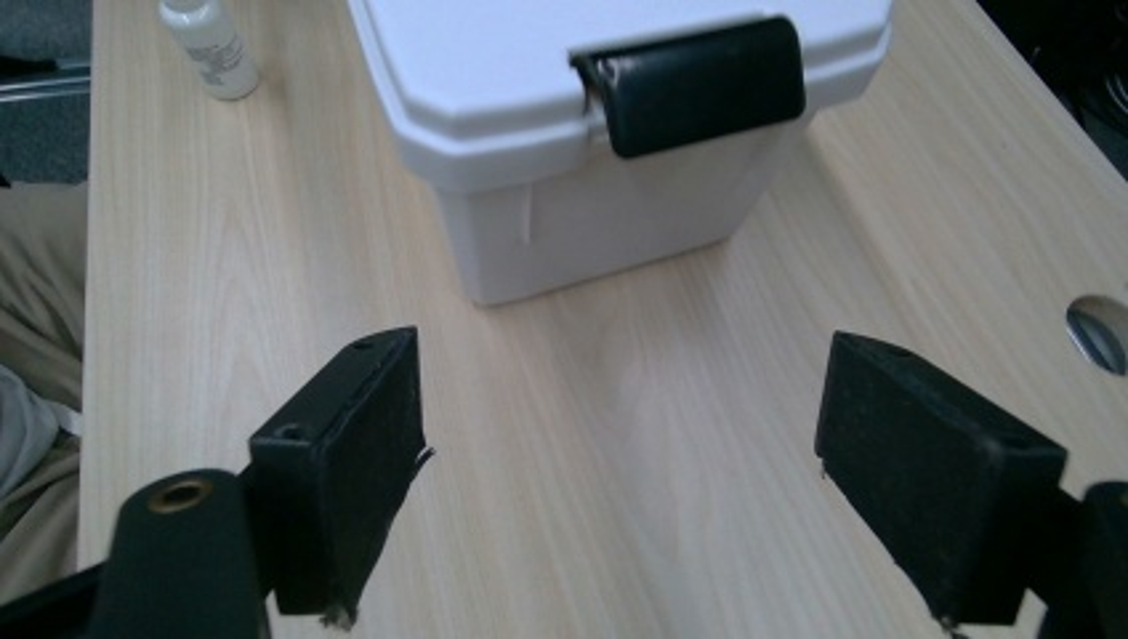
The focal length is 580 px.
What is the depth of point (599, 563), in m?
0.252
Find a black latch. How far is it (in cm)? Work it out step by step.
Position in the image: (698, 86)
Endpoints: (683, 38), (702, 140)
Span in pixels = sqrt((702 - 683)^2 + (140 - 38)^2) = 104 px
Physical span: about 2.9 cm
Distance = focal length * physical span / span in pixels = 580 * 2.9 / 104 = 16.2 cm
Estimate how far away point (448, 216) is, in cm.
21.5
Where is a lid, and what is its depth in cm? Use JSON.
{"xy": [496, 118], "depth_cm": 16.5}
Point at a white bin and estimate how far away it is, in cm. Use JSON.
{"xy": [562, 214], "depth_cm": 22.5}
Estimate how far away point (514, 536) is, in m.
0.254
